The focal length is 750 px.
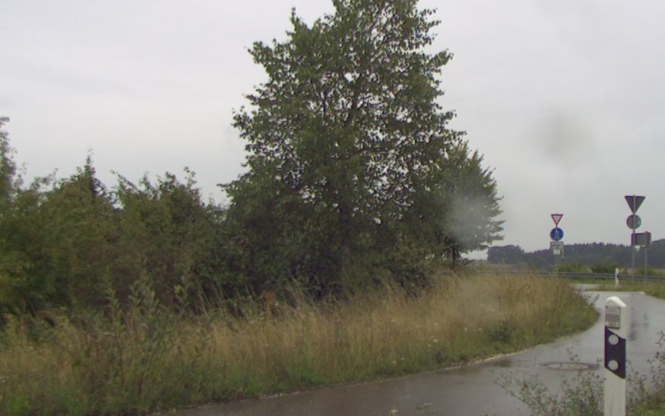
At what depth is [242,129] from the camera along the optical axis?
14.6m

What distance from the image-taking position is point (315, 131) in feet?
39.6

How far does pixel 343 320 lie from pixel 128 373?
3860 millimetres

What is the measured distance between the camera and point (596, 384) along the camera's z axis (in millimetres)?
7250

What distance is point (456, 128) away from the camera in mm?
13608

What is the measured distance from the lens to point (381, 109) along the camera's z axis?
13315 millimetres

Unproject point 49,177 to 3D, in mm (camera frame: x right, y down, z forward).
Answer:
(-4137, -427, 11035)

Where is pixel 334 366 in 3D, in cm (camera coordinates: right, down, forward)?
(2, 158, 776)

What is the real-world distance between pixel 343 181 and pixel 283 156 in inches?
72.4

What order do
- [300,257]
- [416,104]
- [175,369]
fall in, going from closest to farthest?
[175,369] < [416,104] < [300,257]

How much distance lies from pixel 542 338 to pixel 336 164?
4106 millimetres

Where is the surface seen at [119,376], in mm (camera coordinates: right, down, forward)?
(-1801, 1363, 6295)

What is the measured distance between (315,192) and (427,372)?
4897mm

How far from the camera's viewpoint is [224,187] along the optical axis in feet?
46.9

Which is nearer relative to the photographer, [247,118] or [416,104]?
[416,104]

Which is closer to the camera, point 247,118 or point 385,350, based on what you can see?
point 385,350

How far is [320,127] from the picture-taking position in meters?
12.0

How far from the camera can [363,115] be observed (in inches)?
524

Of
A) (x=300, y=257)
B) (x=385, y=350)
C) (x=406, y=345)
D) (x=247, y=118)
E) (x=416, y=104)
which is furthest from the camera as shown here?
(x=300, y=257)

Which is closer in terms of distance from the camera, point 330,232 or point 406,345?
point 406,345

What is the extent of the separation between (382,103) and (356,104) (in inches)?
51.3

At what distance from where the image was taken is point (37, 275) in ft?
35.5

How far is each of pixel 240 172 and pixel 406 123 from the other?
11.4ft
